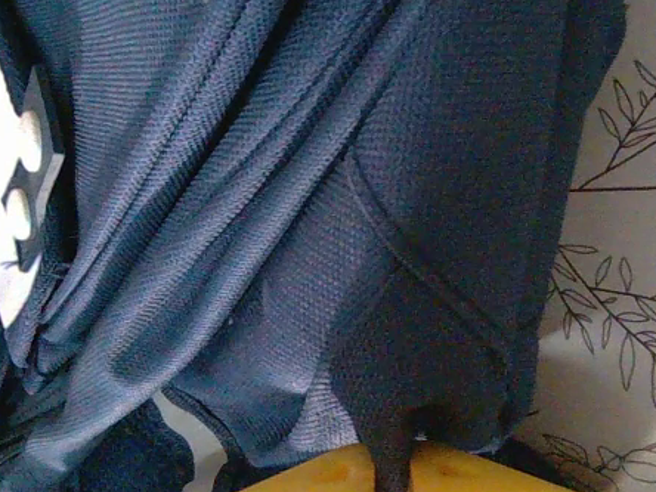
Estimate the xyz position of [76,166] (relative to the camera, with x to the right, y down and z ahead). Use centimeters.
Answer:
(-4.9, -1.6, 11.8)

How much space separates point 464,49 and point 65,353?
0.364ft

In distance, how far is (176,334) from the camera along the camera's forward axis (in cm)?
10.1

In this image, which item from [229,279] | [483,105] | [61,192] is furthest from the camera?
[61,192]

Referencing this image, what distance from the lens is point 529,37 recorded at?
68 mm

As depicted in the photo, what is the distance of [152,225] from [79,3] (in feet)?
0.140

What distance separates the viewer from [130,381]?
4.30 inches

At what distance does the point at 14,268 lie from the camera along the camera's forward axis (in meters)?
0.140

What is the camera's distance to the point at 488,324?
78 millimetres

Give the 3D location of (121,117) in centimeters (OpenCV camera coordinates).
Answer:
(-3.4, -2.1, 10.0)

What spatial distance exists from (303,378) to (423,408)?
20 millimetres

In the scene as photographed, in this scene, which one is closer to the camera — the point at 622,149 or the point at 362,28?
the point at 362,28

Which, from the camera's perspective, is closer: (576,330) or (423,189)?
(423,189)

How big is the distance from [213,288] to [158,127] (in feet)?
0.084

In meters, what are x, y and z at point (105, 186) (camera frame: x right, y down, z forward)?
(-0.039, -0.010, 0.106)

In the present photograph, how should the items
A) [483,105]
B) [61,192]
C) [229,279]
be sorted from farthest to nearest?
[61,192], [229,279], [483,105]

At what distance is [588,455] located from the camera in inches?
4.21

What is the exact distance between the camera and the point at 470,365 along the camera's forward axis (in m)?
0.079

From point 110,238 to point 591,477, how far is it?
9.9 cm

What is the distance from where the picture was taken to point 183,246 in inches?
3.66

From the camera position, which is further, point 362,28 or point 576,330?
point 576,330

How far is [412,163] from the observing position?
0.231 feet

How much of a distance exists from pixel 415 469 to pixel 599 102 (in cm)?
7.5
